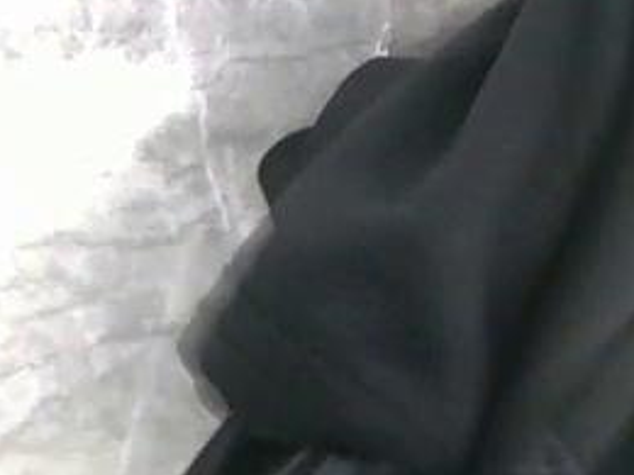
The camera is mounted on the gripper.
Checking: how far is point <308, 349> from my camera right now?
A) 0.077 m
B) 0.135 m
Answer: B
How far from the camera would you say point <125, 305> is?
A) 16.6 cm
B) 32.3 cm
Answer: A
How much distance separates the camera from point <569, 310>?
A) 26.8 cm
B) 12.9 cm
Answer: B
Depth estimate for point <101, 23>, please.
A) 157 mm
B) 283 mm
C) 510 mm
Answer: A
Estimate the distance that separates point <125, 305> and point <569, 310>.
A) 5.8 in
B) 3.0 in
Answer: B
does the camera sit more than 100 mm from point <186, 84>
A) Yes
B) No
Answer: A
